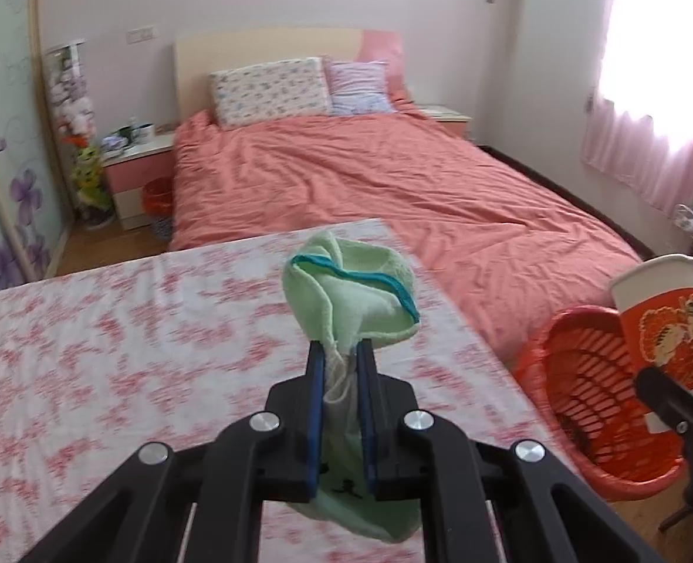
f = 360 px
How far away from the viewer does the point at 421,31 sit? No need to be exact.
2.1 metres
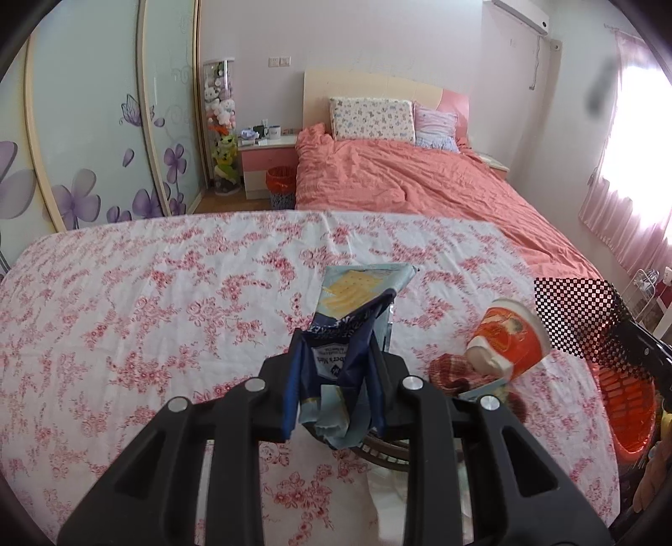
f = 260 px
How far away from the viewer does the point at 124,208 sit? No need to be exact.
0.9 metres
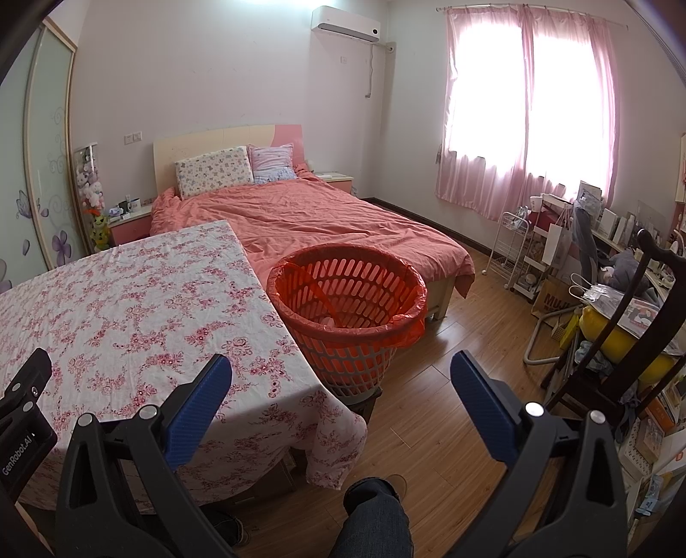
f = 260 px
How far away from the viewer does the point at 420,412 sit? No need to be exact.
1.0 metres
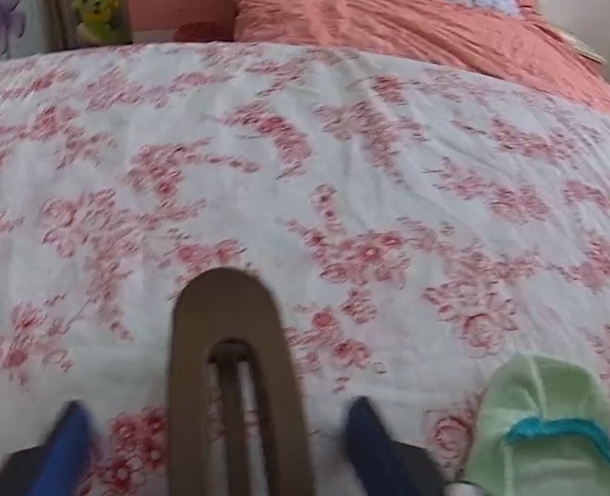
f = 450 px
How far away from the viewer does the point at 534,105 sit? No need to be exact.
0.3 metres
